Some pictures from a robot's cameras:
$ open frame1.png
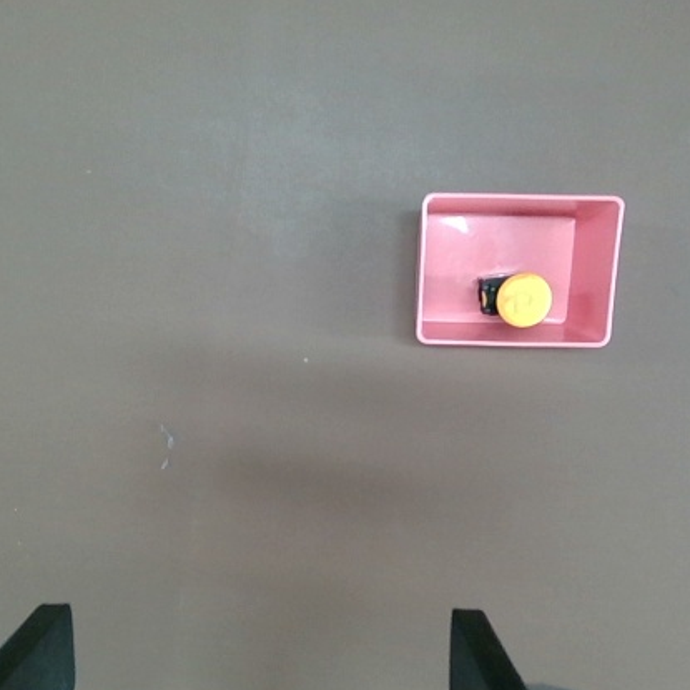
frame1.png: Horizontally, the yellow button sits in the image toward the right.
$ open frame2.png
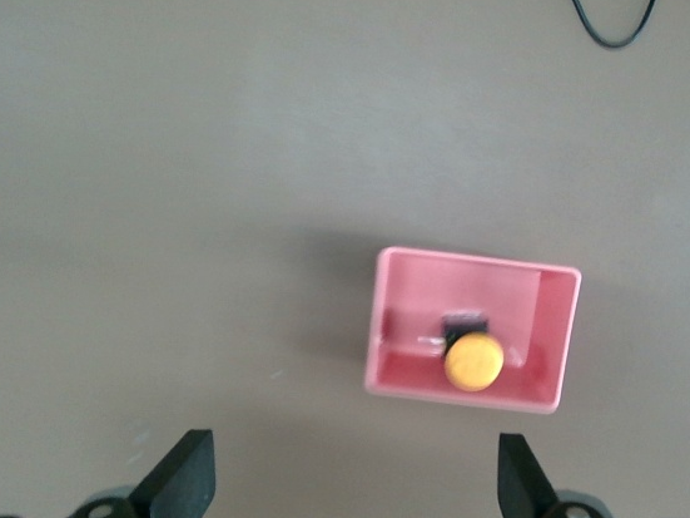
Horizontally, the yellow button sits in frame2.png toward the right.
